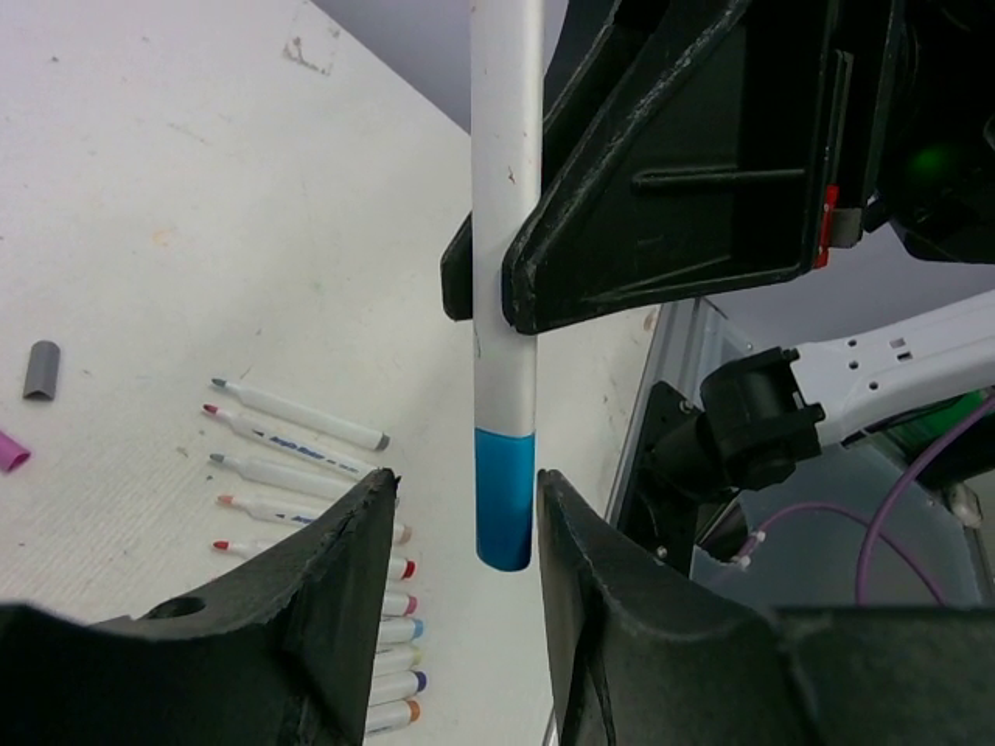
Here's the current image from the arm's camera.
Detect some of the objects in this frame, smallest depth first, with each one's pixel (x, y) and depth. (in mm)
- pink marker cap: [13, 454]; 282 mm
- dark gray marker cap: [41, 378]; 303 mm
- white marker: [261, 508]; 337 mm
- white marker: [255, 470]; 343 mm
- white marker: [277, 406]; 373 mm
- white marker: [352, 468]; 378 mm

